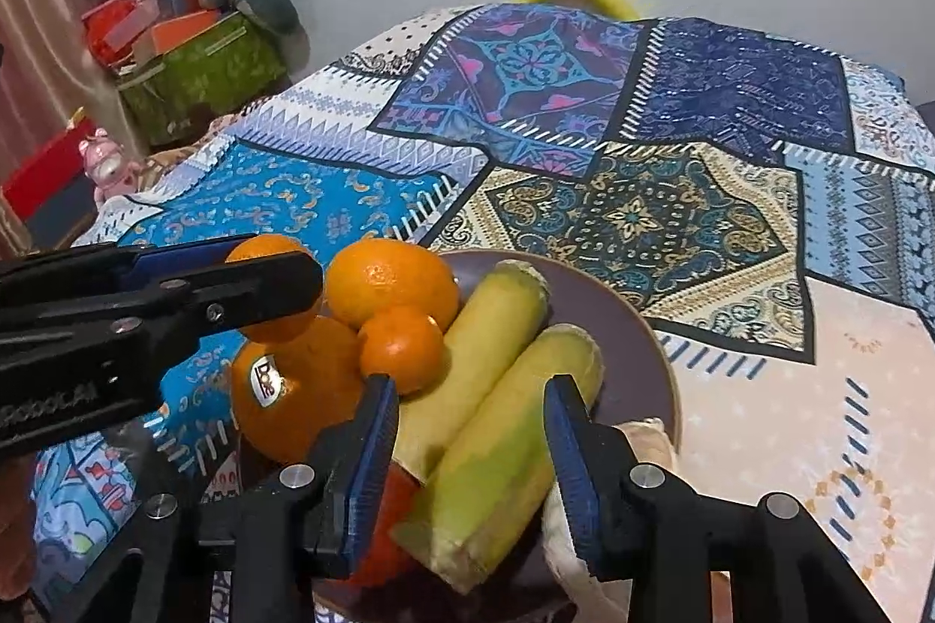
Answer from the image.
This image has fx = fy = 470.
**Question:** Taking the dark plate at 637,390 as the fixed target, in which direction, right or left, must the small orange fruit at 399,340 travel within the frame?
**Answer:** right

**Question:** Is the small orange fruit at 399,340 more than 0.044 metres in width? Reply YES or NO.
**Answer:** NO

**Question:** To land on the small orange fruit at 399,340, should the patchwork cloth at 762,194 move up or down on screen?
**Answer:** down

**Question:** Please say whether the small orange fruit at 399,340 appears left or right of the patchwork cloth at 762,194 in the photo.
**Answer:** left

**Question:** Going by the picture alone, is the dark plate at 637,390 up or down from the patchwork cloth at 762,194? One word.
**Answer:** down

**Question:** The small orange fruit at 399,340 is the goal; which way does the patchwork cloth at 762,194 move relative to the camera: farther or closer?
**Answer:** closer

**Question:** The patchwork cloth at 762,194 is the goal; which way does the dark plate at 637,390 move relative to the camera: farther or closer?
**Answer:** farther

